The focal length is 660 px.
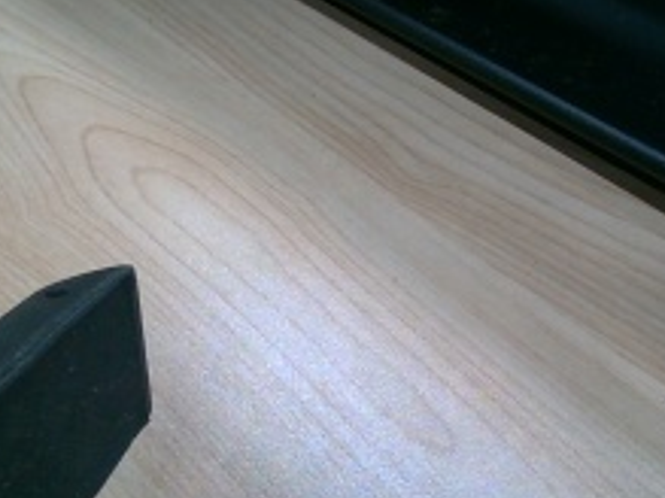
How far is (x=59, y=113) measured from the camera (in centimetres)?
26.2

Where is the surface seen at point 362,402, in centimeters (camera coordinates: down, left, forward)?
(4.4, -0.9, 18.9)

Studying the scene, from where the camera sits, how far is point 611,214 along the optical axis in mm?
249

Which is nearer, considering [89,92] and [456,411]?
[456,411]

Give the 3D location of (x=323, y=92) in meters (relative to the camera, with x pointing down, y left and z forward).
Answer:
(-0.067, 0.003, 0.283)

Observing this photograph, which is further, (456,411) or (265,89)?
(265,89)

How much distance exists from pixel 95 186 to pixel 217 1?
0.433ft

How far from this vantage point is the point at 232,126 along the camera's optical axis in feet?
0.868

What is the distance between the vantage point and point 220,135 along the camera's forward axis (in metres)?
0.260

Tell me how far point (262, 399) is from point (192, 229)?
68 mm

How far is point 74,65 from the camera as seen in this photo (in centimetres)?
28.2

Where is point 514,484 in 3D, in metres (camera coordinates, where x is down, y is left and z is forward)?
(0.064, -0.050, 0.176)

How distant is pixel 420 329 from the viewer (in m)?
0.207

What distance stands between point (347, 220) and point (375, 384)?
2.59 inches

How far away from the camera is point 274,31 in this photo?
31.0cm

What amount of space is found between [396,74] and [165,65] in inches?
3.91

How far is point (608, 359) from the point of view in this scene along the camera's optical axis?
204mm

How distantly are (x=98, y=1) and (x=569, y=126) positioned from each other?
220mm

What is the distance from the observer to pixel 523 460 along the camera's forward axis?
0.180 metres

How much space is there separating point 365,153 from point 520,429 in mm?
123
